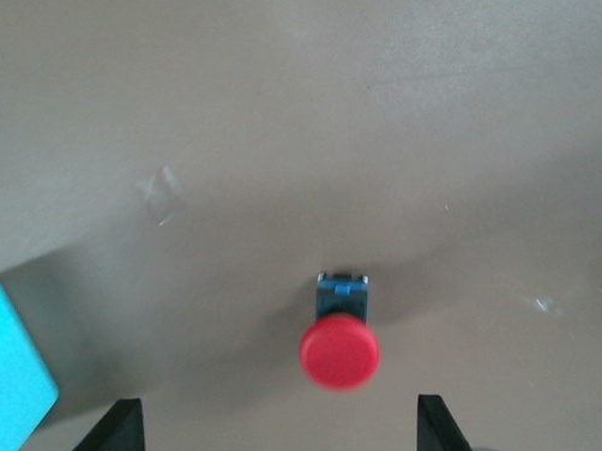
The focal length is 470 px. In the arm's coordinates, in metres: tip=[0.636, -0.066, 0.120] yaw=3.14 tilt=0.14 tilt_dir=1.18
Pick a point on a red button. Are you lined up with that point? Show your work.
Red button: at (338, 347)
Going straight down, the gripper lands at: (306, 285)
Error right in the picture ~ 0.020 m
Error up in the picture ~ -0.006 m
Picture right, in the arm's axes = (cos(yaw), sin(yaw)) = (cos(3.14), sin(3.14)) = (-1.000, 0.002)
Picture up, in the arm's axes = (-sin(yaw), cos(yaw)) = (-0.002, -1.000)
Move = error right * picture right + error up * picture up = 0.020 * (-1.000, 0.002) + (-0.006) * (-0.002, -1.000) = (-0.020, 0.006) m
Goal = tip + move = (0.636, -0.066) + (-0.020, 0.006) = (0.616, -0.060) m
Distance to move = sqrt((-0.020)**2 + 0.006**2) = 0.021 m
Lined up (within 0.02 m)? 0.021 >= 0.02, so no
